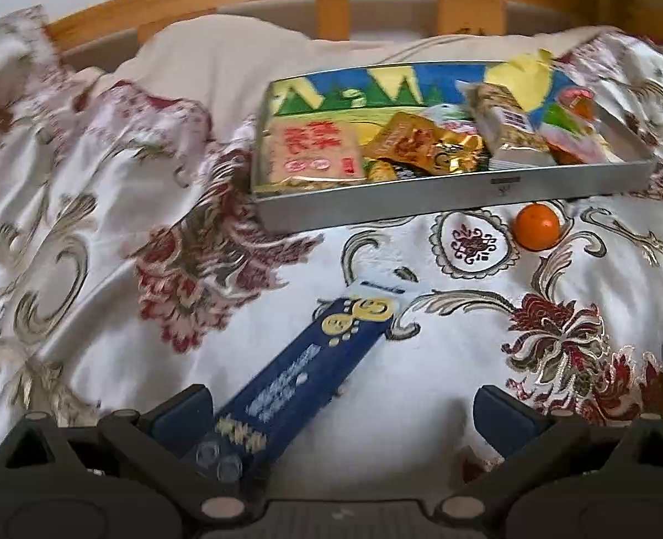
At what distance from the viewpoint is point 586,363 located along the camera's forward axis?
0.177 metres

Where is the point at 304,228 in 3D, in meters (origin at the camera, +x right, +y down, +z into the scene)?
(-0.020, -0.030, 0.300)

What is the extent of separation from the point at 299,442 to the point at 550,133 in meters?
0.302

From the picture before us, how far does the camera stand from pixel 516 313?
8.01 inches

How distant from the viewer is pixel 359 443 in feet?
0.538

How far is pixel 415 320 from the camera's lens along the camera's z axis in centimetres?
21.6

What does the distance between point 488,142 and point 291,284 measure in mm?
201

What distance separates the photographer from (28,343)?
18.1 cm

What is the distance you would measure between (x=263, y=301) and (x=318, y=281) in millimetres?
38

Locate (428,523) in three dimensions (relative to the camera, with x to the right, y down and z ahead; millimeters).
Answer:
(15, 40, 54)

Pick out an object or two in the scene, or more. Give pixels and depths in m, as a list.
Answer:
- small orange [536,226]: 0.258 m
- silver tray [451,196]: 0.290 m
- long blue snack pack [307,364]: 0.196 m
- bedspread [64,237]: 0.228 m

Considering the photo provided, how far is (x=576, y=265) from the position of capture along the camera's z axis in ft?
0.739

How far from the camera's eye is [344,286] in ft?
0.841

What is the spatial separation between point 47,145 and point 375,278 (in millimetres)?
348

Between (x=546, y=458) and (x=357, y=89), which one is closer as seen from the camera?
(x=546, y=458)

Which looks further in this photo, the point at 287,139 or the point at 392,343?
the point at 287,139

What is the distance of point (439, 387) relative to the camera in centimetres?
18.1
